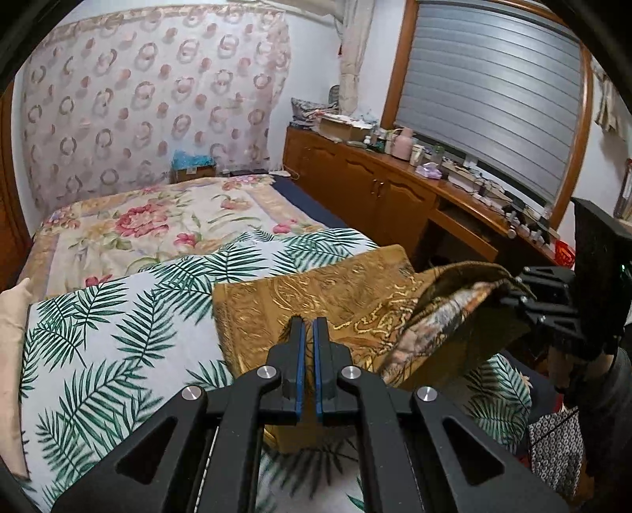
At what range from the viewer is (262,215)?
101.3 cm

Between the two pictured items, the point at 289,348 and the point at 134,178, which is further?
the point at 134,178

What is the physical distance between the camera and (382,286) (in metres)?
0.335

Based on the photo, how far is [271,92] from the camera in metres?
1.644

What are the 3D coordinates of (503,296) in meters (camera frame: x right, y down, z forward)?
(0.166, 0.027, 0.160)

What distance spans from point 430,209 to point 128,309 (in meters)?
1.352

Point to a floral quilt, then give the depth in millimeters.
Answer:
[158, 221], 847 millimeters

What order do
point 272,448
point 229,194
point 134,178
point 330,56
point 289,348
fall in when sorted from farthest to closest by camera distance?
point 330,56
point 134,178
point 229,194
point 272,448
point 289,348

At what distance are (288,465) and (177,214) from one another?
100.9cm

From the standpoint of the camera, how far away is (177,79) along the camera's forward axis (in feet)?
3.881

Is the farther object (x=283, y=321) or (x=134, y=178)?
(x=134, y=178)

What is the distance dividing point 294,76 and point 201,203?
1584 millimetres

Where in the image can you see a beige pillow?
(12, 336)

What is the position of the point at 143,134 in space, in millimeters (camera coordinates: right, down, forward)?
(-1226, -959, 1289)

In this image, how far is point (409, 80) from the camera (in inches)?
54.87

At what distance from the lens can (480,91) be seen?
101.3 centimetres

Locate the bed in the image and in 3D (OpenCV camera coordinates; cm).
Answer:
(119,336), at (-21.0, 7.8, 19.9)

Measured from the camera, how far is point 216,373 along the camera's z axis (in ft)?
0.664

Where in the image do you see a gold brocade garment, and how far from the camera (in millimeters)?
(336, 300), 293 millimeters

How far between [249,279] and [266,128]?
6.426 feet

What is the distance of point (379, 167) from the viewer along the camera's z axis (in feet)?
4.551

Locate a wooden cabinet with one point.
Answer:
(372, 188)
